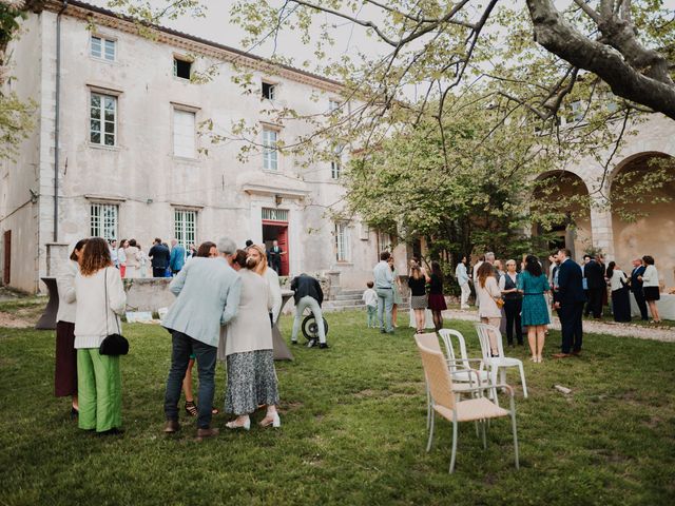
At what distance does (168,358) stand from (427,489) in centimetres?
582

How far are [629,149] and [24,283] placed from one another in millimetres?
23796

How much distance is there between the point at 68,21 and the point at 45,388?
15.5 metres

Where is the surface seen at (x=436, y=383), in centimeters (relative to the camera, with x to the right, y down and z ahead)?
(85, 113, 387)

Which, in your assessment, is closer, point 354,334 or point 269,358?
point 269,358

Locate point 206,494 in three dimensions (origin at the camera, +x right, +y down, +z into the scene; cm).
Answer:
(-98, 180, 332)

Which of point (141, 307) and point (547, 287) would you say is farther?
point (141, 307)

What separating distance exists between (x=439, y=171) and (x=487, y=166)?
2416 millimetres

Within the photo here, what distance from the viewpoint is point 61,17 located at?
16.1 m

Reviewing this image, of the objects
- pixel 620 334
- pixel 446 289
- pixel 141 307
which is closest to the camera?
pixel 620 334

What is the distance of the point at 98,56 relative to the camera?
17.1m

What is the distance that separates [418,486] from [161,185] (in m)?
17.2

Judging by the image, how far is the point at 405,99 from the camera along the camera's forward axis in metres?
6.82

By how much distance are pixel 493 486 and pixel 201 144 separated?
720 inches

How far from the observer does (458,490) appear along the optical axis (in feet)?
11.0

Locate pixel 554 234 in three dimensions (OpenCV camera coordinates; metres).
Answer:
(9.41, -0.80, 19.39)

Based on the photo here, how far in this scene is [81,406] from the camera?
455 cm

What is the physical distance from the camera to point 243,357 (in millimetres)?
4594

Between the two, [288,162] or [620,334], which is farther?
[288,162]

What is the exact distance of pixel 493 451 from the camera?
13.3 feet

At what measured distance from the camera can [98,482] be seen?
352 centimetres

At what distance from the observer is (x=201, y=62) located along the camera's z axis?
63.5 ft

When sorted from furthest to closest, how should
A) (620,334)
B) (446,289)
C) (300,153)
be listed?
(446,289) > (620,334) > (300,153)
